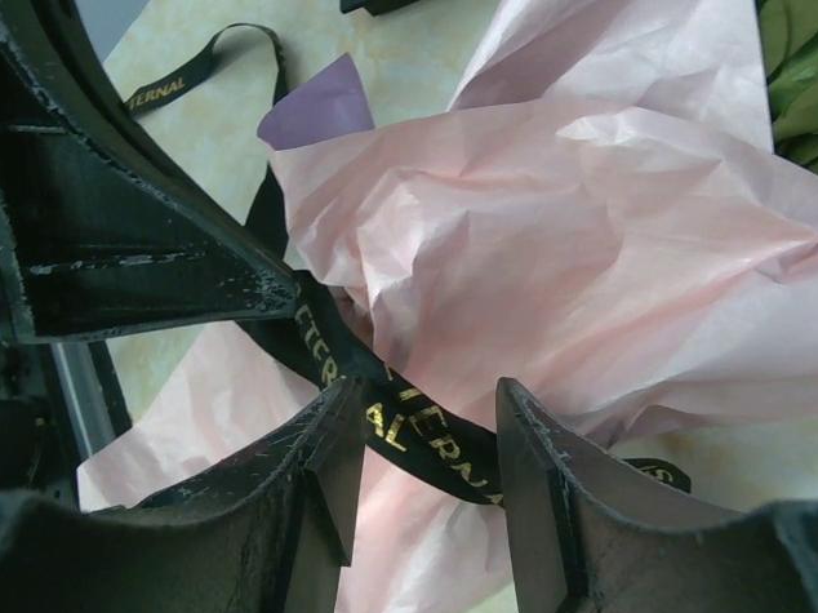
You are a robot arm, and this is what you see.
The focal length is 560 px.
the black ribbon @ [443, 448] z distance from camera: 15 cm.
